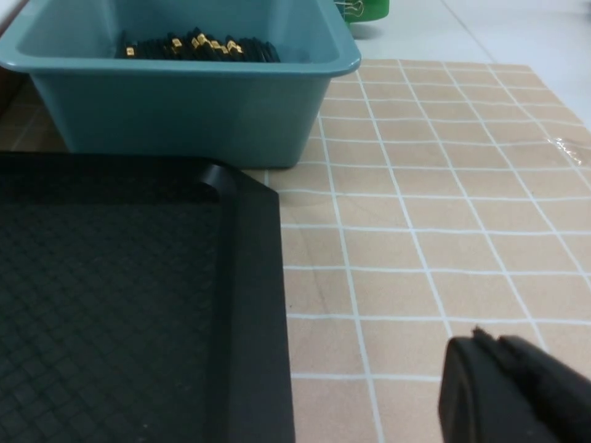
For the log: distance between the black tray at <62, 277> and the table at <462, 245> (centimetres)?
25.3

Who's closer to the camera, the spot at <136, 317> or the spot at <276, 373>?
spot at <276, 373>

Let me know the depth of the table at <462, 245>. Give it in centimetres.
37.8

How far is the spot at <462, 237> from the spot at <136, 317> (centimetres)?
22.2

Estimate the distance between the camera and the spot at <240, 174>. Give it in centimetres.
37.9

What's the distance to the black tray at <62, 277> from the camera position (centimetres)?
31.7

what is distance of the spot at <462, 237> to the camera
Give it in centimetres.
38.6

